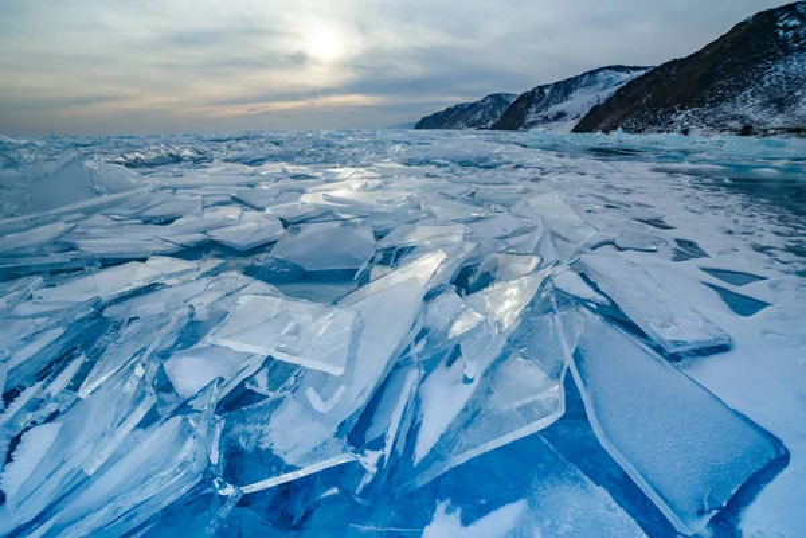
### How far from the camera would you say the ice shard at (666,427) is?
About 1460 millimetres from the camera.

